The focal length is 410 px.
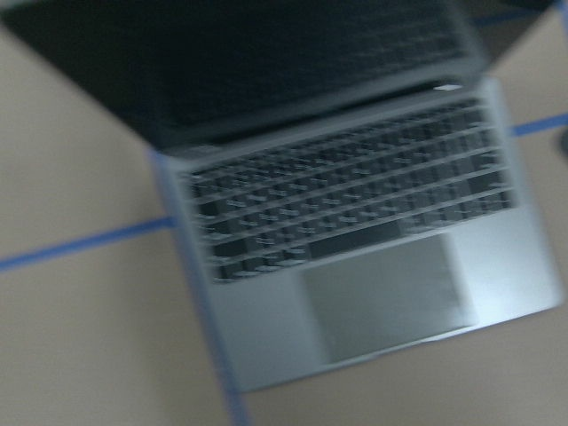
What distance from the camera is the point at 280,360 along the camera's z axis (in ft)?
1.200

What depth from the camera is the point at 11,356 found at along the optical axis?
14.57 inches

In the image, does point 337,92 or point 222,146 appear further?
point 222,146

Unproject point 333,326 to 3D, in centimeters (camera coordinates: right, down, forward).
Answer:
(4.4, 9.9, 36.7)

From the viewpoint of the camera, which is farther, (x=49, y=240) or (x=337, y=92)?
(x=49, y=240)

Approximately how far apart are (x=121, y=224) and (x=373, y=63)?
25.2 centimetres

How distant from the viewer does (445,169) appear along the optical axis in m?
0.362

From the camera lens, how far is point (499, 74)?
0.368 m

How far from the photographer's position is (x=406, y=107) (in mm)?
364

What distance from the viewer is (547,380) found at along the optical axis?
0.369 metres

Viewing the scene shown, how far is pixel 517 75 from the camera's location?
369 millimetres

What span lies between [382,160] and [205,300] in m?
0.201

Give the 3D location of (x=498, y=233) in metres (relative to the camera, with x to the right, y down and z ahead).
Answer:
(0.189, 0.017, 0.363)

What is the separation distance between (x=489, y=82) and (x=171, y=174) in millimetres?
295

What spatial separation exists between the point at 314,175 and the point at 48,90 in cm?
25.2

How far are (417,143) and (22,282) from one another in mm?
374

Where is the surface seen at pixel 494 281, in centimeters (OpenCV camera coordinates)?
(18.7, 5.9, 36.4)

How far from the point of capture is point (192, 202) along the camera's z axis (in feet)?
1.208

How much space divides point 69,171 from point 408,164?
303mm

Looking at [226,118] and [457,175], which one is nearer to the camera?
[226,118]

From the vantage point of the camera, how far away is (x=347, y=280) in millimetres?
365
